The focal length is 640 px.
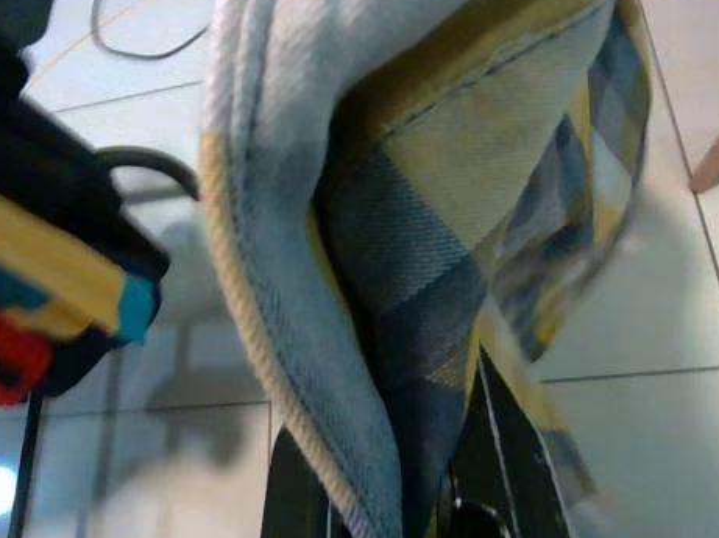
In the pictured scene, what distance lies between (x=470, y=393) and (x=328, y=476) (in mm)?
20

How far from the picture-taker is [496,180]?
6.8 centimetres

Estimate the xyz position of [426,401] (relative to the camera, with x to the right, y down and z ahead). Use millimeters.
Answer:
(7, 15, 71)

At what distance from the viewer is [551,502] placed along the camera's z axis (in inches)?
2.65

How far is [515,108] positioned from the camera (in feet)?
0.216

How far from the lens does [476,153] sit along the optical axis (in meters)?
0.065

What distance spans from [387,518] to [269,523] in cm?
1.2

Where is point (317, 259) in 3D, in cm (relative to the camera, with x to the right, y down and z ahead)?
(-0.4, -0.1, 6.2)

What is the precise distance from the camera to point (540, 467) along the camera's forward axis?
0.070m

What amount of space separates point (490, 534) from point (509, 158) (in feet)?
0.127

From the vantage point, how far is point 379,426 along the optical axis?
2.62 inches

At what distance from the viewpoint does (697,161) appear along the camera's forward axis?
0.748m

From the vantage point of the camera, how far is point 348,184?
0.063 metres

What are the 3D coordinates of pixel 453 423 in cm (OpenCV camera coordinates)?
(1.0, 1.7, 7.1)

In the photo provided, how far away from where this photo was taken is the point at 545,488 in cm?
6.8

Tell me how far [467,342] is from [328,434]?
0.019 m
